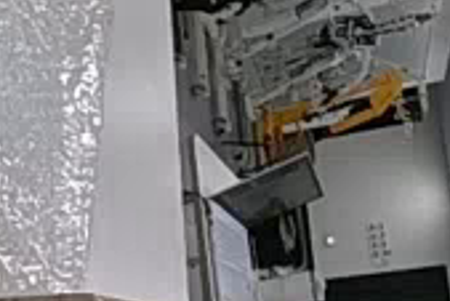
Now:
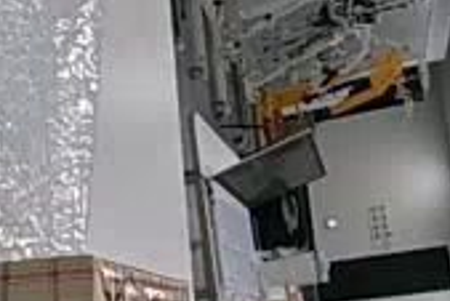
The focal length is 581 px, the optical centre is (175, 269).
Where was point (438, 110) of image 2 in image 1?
[436, 131]
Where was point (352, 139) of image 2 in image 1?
[352, 158]
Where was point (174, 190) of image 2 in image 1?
[171, 217]
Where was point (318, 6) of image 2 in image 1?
[319, 27]
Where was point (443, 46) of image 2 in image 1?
[442, 68]
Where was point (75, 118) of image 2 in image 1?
[79, 151]
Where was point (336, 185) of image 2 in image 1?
[336, 202]
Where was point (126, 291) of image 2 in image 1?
out of view
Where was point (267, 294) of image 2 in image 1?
out of view
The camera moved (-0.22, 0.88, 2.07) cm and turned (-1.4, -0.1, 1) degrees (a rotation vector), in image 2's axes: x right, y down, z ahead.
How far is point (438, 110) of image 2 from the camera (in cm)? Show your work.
Same point in image 1: (436, 131)
Lens distortion: small
Without the rotation = (436, 131) rotated by (1.4, 0.1, -1) degrees = (436, 111)
Shift in x = 436 - 438 = -2 px, too small to triangulate
Depth ≈ 631.3 cm
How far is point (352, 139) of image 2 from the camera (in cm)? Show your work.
Same point in image 1: (352, 158)
Lens distortion: small
Without the rotation = (352, 158) rotated by (1.4, 0.1, -1) degrees = (352, 140)
Shift in y = 140 - 139 = 1 px, too small to triangulate
Depth ≈ 650.1 cm
